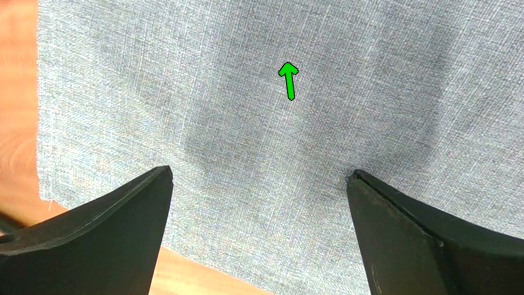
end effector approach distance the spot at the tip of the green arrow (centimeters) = 2.9
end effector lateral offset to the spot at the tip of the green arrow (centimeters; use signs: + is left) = -1.0
